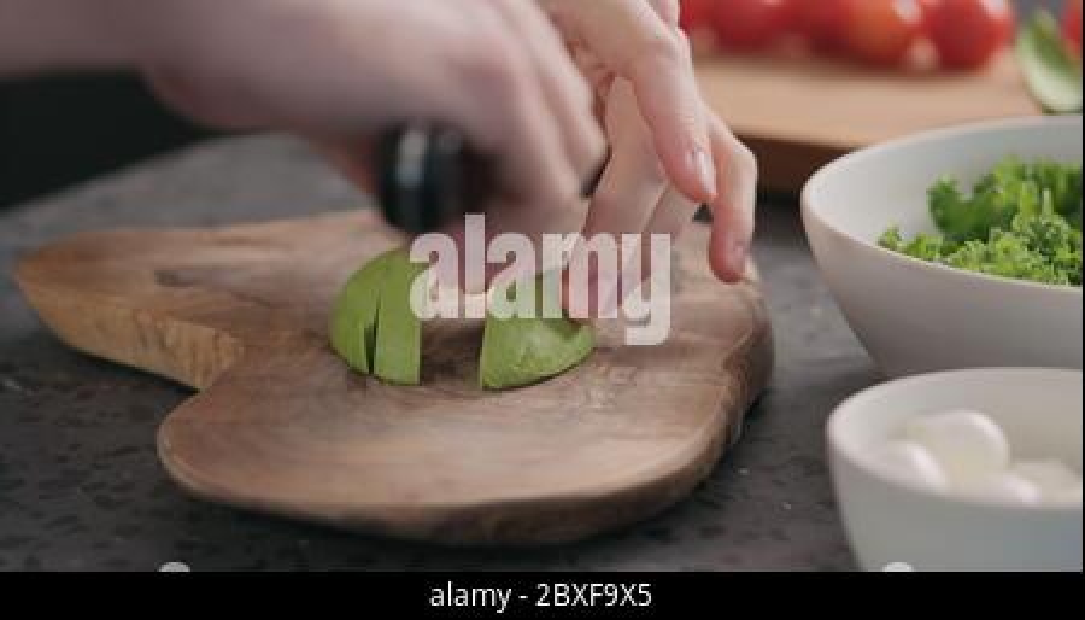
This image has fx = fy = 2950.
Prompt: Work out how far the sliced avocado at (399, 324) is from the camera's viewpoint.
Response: about 1.088 metres

